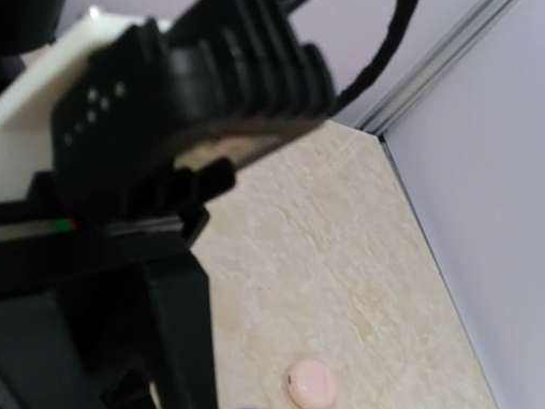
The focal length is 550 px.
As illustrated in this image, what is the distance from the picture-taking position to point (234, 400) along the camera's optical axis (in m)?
0.435

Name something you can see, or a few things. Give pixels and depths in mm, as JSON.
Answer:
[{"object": "round pink case", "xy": [312, 384], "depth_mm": 470}]

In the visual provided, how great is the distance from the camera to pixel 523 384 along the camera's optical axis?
0.652 meters

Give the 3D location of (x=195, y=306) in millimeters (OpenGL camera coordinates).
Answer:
(-20, -27, -141)

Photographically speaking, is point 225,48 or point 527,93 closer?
point 225,48

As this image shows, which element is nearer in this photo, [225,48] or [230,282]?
[225,48]

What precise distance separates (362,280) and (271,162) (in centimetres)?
17.8

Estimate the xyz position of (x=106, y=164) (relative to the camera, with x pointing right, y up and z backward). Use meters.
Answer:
(-0.027, 0.006, -0.087)

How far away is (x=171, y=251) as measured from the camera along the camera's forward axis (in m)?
0.147

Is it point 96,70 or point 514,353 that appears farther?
point 514,353

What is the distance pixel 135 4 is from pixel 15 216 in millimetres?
562

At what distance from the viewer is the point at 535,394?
0.634 m

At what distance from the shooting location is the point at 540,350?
641 mm

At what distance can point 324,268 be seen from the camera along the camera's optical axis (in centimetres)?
60.3

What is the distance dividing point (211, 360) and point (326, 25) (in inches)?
26.21

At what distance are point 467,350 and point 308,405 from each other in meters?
0.305

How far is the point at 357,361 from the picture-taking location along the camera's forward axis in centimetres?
54.6

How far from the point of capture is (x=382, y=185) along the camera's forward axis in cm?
79.4
